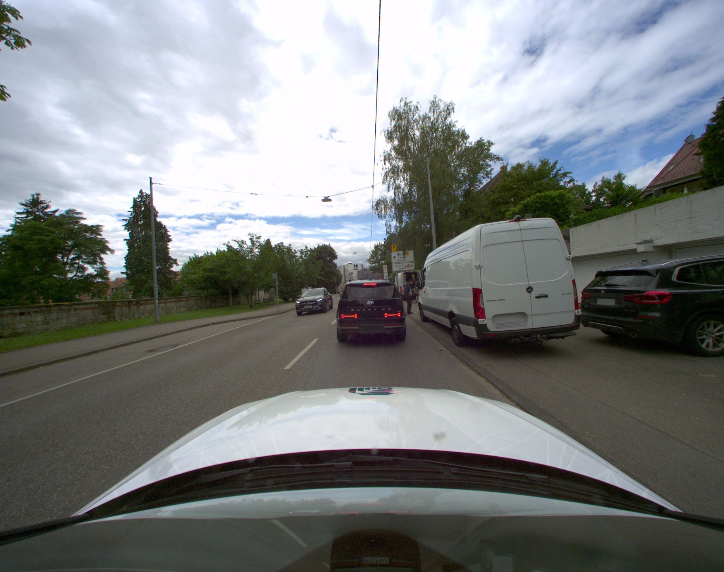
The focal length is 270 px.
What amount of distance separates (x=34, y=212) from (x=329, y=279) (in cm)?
6670

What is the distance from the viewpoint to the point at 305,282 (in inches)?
1420

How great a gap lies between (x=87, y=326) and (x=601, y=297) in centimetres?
2176

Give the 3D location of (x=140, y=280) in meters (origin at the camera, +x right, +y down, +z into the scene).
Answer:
(-37.03, -0.64, 44.22)

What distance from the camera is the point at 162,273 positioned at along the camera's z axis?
46.1m

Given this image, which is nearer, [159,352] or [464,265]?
[464,265]

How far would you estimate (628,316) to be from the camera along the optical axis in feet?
16.2

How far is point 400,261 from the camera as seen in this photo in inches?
951

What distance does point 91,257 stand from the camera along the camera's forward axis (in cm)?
4313

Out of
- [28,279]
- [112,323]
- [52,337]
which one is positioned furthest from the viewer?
[28,279]

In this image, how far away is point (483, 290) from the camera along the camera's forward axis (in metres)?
5.09

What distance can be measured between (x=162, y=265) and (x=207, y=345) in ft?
160

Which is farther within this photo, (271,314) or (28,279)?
(28,279)

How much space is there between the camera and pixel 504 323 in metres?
5.03

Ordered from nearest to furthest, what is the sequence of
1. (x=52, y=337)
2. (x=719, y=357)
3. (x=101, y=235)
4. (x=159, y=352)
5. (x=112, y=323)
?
(x=719, y=357) < (x=159, y=352) < (x=52, y=337) < (x=112, y=323) < (x=101, y=235)

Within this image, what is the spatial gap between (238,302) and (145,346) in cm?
2692

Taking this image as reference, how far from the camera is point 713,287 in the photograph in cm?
455

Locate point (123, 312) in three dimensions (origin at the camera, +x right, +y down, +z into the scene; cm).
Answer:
(-1526, 174, 1695)

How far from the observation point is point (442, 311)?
7441 mm

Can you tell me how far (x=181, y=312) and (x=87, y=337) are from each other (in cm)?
1223

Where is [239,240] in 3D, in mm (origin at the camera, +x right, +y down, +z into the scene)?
(-10628, -3566, 22531)

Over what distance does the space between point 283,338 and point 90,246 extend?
162ft

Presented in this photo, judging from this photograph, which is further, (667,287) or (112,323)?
(112,323)
